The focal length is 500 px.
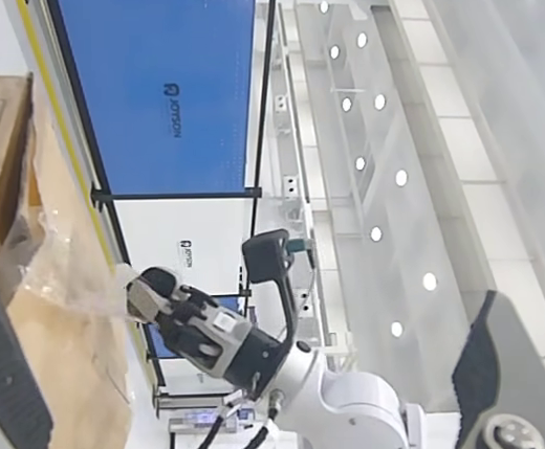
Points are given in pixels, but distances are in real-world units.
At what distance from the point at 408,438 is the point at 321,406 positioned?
8.1 centimetres

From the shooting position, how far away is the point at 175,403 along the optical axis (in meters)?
5.532

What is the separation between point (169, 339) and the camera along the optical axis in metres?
0.430

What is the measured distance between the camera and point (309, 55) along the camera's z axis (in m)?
8.075

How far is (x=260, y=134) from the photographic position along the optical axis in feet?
9.723

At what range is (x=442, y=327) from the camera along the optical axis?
5.895 m

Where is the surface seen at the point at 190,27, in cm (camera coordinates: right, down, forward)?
(-39.6, -94.4, 246.5)

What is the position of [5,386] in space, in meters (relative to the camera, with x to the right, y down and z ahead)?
(-0.052, 0.032, 0.092)

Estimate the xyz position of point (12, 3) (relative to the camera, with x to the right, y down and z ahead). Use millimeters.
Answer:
(-1082, -923, 2064)

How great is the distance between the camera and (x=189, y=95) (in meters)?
2.738

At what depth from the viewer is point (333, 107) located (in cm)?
791.2

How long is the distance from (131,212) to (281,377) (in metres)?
3.183

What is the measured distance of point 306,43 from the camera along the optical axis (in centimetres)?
805.8

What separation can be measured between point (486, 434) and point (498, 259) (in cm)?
579.6

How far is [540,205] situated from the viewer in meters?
5.463
